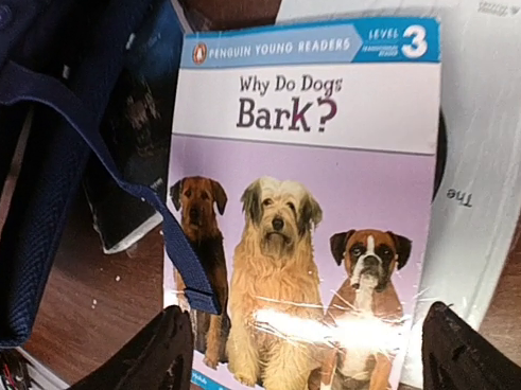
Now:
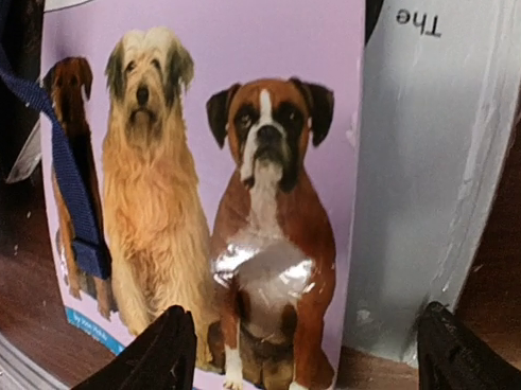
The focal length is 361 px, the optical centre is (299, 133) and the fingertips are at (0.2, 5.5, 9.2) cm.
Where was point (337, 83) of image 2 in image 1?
[413, 236]
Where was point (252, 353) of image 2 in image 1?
[341, 386]
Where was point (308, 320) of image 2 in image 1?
[382, 364]
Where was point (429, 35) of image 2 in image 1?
[464, 205]
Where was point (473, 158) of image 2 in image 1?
[480, 281]
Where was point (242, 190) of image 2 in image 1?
[350, 290]
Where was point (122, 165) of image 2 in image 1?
[254, 266]
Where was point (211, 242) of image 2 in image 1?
[324, 318]
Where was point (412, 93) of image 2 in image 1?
[451, 239]
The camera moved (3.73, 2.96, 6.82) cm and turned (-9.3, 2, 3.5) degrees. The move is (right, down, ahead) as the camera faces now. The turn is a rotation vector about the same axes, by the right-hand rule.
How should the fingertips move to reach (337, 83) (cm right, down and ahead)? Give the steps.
Same point in image 1: (413, 236)
Lens distortion: too large to triangulate
Depth ~ 8.6 cm
Right of the camera = (x - centre x) * depth / focal length = (337 - 299) * 8.6 / 361 = 0.9 cm
Down from the camera = (y - centre y) * depth / focal length = (83 - 133) * 8.6 / 361 = -1.2 cm
Offset = (right, down, depth) - fingertips = (0.9, -1.2, 8.6) - (0.2, 5.5, 9.2) = (0.7, -6.7, -0.6) cm
Between the fingers? no
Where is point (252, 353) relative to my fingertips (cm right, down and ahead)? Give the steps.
Same point in image 1: (341, 386)
Lens distortion: too large to triangulate
Depth ~ 9.9 cm
Right of the camera ~ -1.5 cm
Down from the camera ~ 7.0 cm
Offset = (right, down, depth) - fingertips = (-1.5, 7.0, 9.9) - (0.2, 5.5, 9.2) = (-1.7, 1.5, 0.7) cm
Between the fingers? maybe
